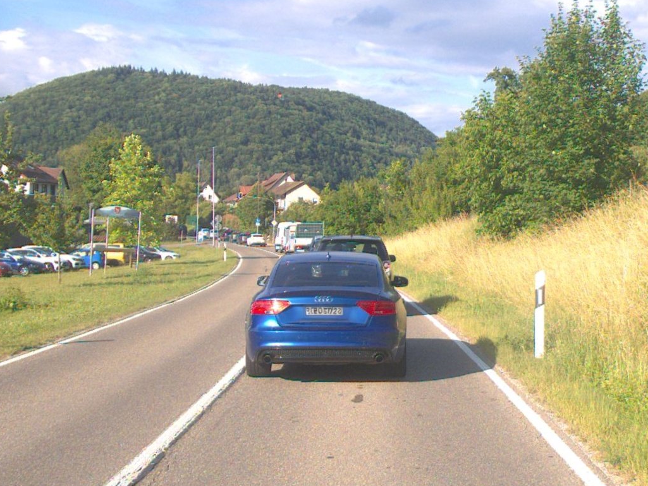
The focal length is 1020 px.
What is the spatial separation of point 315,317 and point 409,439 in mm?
3013

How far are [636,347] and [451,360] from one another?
3084 mm

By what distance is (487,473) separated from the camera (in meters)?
6.80

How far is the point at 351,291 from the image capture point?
10.7 metres

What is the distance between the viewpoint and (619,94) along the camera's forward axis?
33197 millimetres

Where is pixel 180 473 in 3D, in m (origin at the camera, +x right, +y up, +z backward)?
(-0.94, -1.45, -6.87)

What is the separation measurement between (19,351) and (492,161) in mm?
28857

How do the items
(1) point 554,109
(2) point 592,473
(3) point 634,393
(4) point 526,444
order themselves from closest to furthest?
(2) point 592,473 → (4) point 526,444 → (3) point 634,393 → (1) point 554,109

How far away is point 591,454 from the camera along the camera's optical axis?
735 centimetres

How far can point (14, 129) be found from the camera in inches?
1470

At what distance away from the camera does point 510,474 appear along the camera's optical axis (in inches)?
267

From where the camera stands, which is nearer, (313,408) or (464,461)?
(464,461)

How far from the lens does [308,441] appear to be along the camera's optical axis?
317 inches

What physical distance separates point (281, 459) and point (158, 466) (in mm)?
840

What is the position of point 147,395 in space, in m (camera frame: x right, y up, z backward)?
(-1.74, -1.44, -10.37)

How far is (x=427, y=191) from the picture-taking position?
212ft

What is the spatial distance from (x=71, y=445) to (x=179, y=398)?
254 cm

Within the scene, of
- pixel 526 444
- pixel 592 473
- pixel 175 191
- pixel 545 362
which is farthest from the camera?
pixel 175 191

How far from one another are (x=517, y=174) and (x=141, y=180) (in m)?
31.3

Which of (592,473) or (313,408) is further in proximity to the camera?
(313,408)

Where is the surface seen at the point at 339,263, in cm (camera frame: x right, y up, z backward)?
(18, -22, -1132)

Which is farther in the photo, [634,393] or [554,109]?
[554,109]

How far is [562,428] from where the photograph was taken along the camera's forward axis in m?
8.45
